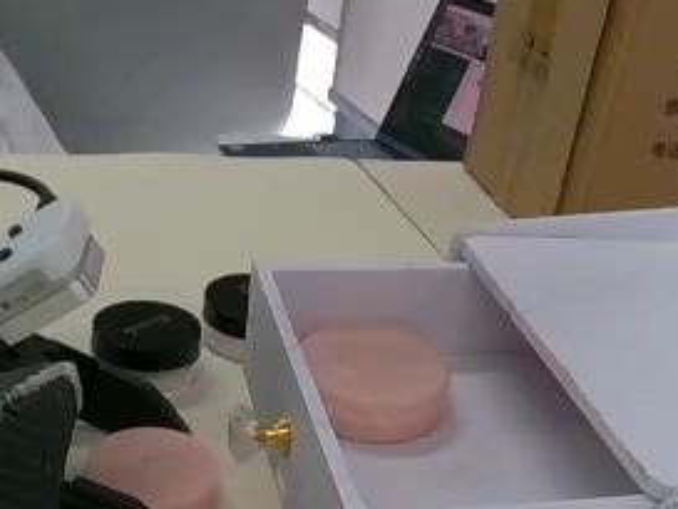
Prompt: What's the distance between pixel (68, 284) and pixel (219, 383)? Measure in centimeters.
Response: 16.5 cm

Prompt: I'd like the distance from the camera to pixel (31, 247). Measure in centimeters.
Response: 32.5 cm

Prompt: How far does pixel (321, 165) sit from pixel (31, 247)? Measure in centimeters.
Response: 46.8 cm

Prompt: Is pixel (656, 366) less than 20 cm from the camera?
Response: no

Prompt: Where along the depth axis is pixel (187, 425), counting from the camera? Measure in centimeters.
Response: 43.6 cm

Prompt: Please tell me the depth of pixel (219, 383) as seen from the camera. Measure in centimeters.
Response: 47.6 cm

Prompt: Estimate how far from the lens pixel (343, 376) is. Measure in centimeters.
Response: 32.6 cm

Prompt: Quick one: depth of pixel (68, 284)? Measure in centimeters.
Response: 32.3 cm

